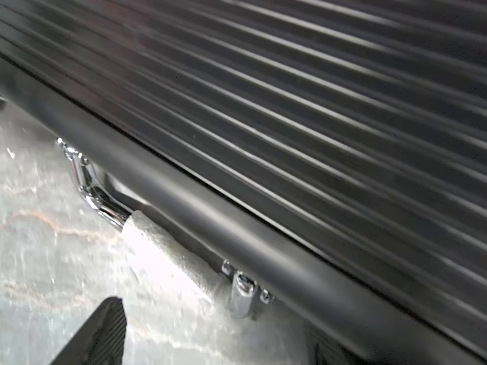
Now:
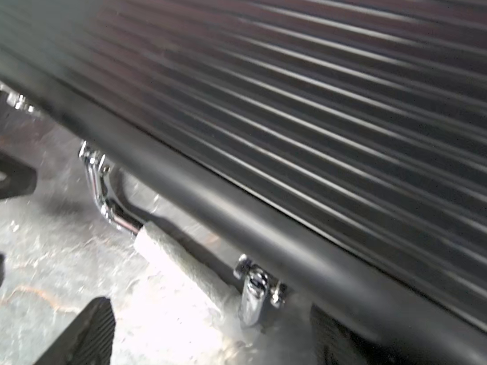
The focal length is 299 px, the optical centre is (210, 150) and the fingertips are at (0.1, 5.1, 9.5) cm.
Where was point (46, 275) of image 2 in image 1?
[45, 200]
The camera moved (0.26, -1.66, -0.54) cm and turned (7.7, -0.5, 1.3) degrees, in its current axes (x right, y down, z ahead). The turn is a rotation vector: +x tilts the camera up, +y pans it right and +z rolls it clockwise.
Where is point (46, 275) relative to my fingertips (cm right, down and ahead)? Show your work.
Match in image 1: (45, 200)
Lens distortion: small, but non-square pixels can throw off triangulation
Estimated depth ≈ 18.2 cm
Right of the camera ≈ -10.1 cm
Down from the camera ≈ 7.1 cm
From the fingertips = (right, down, depth) − fingertips = (-10.1, 7.1, 18.2) − (0.1, 5.1, 9.5) = (-10.2, 2.0, 8.7) cm
Between the fingers? no
